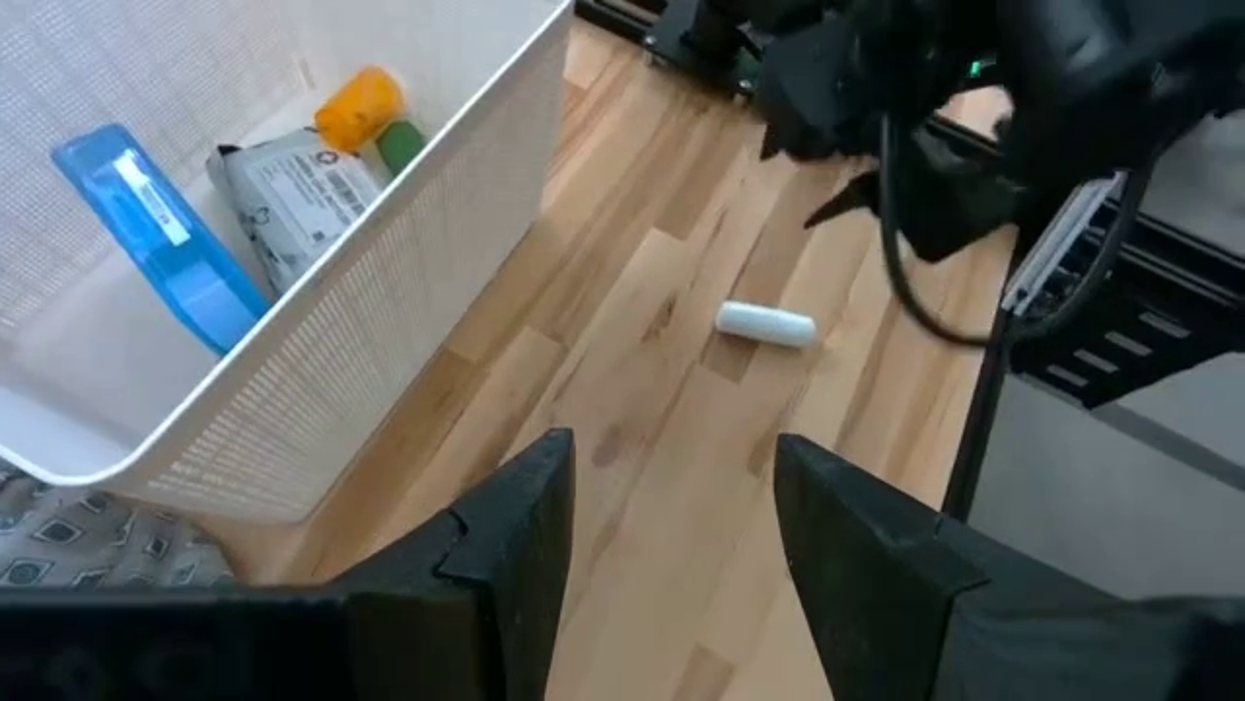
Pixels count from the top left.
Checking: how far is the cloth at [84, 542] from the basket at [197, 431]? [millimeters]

~225 mm

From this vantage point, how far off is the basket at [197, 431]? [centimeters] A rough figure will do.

Approximately 26 cm.

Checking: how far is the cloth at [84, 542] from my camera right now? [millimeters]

387 mm, roughly.

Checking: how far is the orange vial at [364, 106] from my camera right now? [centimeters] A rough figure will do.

It's roughly 51 cm from the lens.

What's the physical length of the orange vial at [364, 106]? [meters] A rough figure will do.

Around 0.08 m long.

